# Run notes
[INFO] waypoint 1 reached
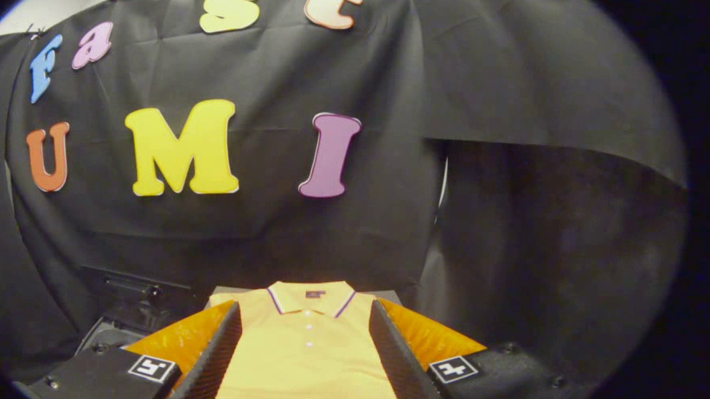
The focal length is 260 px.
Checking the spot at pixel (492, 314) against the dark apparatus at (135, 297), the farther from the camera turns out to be the spot at pixel (492, 314).
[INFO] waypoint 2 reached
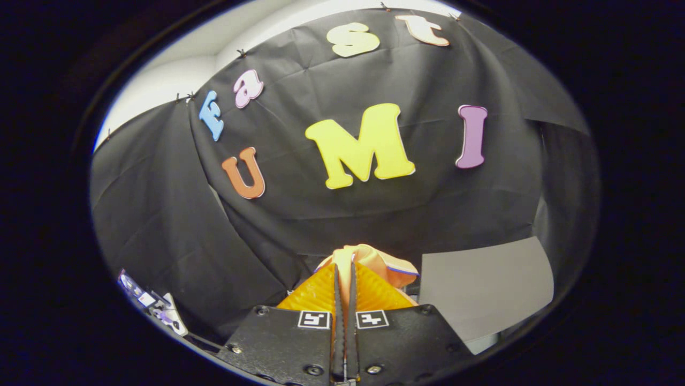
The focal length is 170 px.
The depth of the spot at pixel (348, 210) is 30.3 inches.
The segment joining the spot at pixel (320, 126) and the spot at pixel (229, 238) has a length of 39.4 inches.
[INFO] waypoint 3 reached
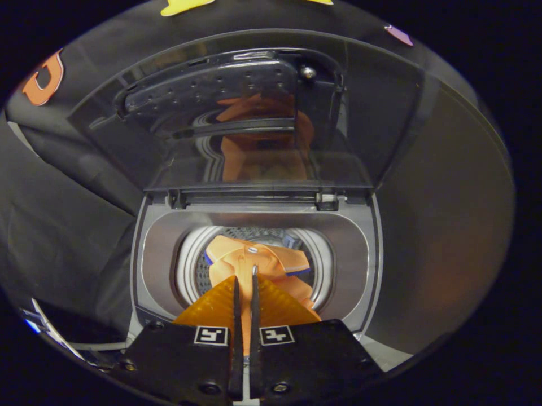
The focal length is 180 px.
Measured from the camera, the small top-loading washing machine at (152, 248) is 9.8 inches away.
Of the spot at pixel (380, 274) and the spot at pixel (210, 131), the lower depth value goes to the spot at pixel (210, 131).
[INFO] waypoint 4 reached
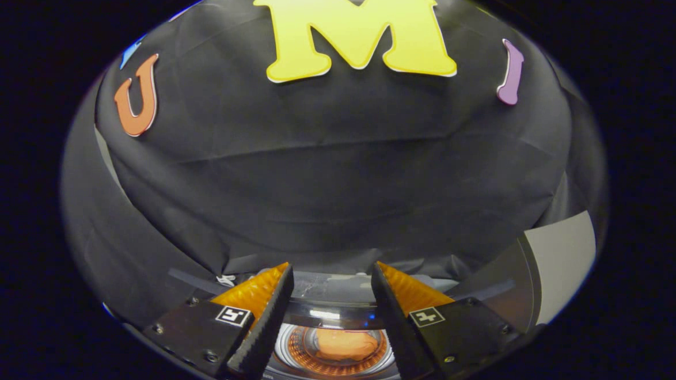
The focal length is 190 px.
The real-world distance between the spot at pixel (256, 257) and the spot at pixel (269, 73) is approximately 29.0 inches.
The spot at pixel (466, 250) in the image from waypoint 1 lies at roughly 26.5 inches from the camera.
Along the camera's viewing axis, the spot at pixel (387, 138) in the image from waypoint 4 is 13.9 inches out.
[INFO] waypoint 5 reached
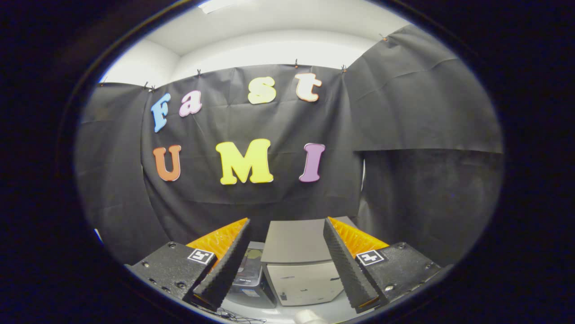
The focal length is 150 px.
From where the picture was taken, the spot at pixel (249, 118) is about 24.9 inches away.
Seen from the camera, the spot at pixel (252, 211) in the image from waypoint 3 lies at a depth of 9.8 inches.
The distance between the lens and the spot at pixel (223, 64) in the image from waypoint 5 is 22.0 inches.
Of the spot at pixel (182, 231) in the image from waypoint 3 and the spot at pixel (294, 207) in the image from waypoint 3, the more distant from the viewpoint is the spot at pixel (182, 231) in the image from waypoint 3.
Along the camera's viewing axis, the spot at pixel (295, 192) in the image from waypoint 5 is 28.8 inches out.
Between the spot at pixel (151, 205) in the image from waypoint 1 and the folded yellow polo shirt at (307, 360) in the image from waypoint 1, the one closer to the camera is the folded yellow polo shirt at (307, 360) in the image from waypoint 1.
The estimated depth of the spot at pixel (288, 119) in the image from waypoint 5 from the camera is 25.8 inches.
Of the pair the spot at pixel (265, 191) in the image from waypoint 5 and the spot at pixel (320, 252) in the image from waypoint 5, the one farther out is the spot at pixel (265, 191) in the image from waypoint 5.
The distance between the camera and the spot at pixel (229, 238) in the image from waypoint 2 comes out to 36.8 inches.
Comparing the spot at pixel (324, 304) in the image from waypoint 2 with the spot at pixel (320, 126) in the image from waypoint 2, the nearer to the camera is the spot at pixel (324, 304) in the image from waypoint 2.
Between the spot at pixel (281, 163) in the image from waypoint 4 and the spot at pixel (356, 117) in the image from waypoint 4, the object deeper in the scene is the spot at pixel (281, 163) in the image from waypoint 4.
